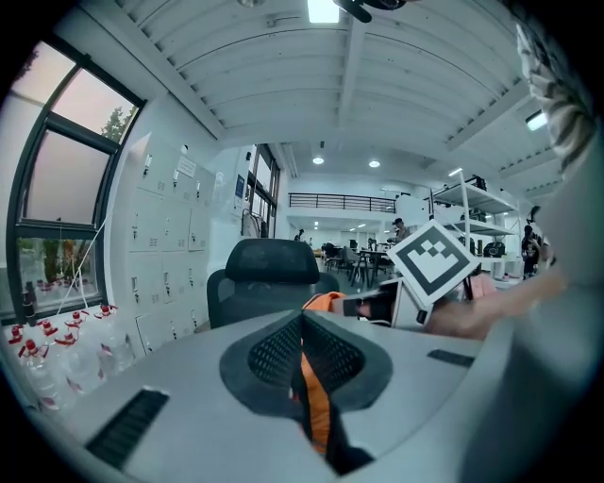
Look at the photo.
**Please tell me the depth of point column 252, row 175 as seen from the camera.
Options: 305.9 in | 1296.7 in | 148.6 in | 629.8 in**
148.6 in

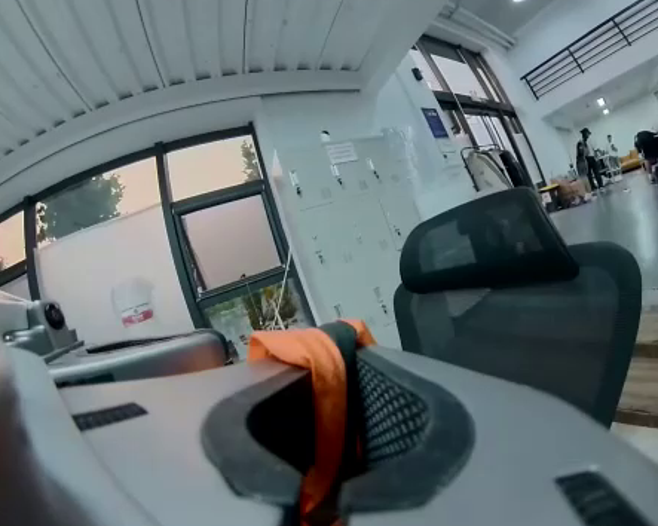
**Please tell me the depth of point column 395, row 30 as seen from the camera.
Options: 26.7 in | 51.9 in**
51.9 in

